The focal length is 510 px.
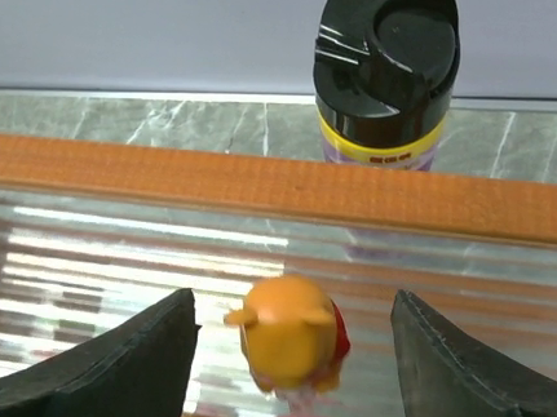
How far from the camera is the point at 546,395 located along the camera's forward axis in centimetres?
7.0

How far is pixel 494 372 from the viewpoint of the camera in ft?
0.271

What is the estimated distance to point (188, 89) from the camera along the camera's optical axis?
0.542 meters

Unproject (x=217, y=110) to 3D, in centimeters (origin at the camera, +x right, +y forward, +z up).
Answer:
(-6.1, 52.9, 9.9)

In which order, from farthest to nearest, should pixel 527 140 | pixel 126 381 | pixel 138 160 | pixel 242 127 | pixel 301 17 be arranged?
pixel 242 127 → pixel 527 140 → pixel 301 17 → pixel 138 160 → pixel 126 381

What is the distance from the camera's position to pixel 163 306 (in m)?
0.128

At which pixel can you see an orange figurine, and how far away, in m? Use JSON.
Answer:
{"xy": [291, 336], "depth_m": 0.110}

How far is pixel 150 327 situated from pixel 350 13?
152 mm

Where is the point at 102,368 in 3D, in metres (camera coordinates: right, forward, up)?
(-0.030, 0.088, -0.028)

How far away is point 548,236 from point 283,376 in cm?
9.3

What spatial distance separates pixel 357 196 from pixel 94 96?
0.468m

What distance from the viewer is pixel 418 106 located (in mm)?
208

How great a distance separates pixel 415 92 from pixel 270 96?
0.337 m

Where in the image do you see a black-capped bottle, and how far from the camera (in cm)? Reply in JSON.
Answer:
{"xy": [387, 56], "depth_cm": 19.6}

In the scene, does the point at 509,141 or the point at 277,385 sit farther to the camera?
the point at 509,141

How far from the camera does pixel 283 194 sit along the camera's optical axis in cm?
16.8

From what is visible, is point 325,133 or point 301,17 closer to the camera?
point 325,133

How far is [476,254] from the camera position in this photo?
6.29 inches

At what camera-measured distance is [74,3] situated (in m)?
0.446
